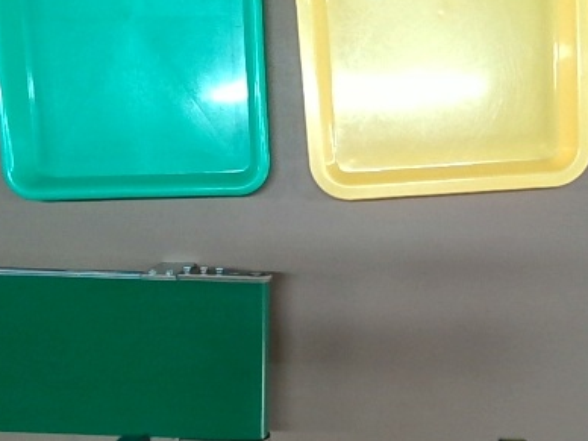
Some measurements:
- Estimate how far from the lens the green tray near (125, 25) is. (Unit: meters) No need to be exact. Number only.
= 0.59
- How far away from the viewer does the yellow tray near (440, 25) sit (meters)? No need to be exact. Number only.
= 0.55
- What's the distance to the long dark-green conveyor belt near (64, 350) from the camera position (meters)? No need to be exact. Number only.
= 0.55
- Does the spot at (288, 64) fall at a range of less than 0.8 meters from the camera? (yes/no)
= Yes.
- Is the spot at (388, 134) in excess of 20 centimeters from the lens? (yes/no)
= Yes.
